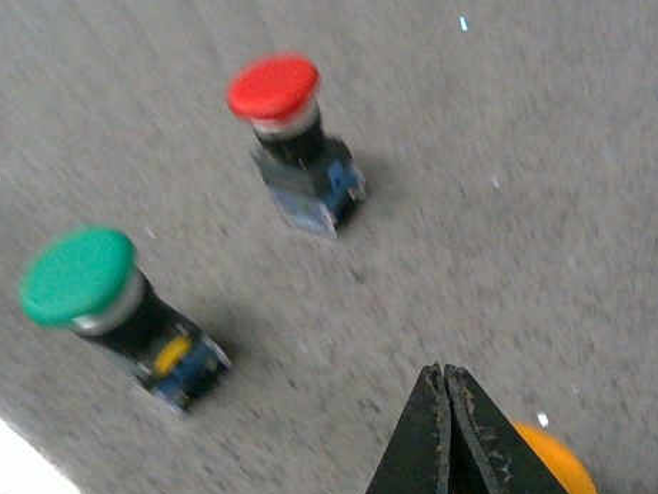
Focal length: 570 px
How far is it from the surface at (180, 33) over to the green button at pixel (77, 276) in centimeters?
roughly 32.2 cm
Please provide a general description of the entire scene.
Two push-button-like devices, one with a red cap and one with a green cap, rest on a grey, speckled surface. The dark tips of a gripper are visible at the bottom edge, with part of a rounded orange object beside them. The image is slightly blurred.
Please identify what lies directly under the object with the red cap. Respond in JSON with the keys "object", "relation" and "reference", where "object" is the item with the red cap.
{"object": "device with the red cap", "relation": "on", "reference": "grey speckled surface"}
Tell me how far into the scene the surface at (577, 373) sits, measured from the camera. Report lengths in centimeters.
About 20.4 cm from the camera.
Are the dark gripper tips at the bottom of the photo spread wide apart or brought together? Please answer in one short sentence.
The gripper tips are brought together.
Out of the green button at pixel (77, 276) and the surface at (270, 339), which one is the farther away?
the surface at (270, 339)
